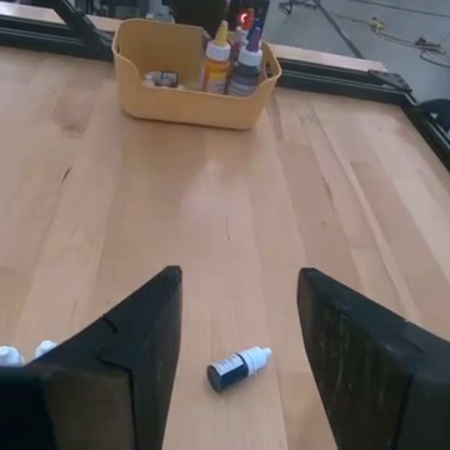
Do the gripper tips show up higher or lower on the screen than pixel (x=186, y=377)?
The gripper tips are higher in the shot.
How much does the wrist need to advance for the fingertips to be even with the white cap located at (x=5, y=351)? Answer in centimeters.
The white cap located at (x=5, y=351): 8.9 centimeters.
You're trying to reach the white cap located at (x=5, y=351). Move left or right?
Left for the white cap located at (x=5, y=351).
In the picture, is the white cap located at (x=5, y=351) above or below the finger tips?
The white cap located at (x=5, y=351) appears below the finger tips in the picture.
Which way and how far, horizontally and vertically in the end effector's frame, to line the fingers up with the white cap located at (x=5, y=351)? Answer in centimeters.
Shift 12.0 centimeters left and 9.1 centimeters down.
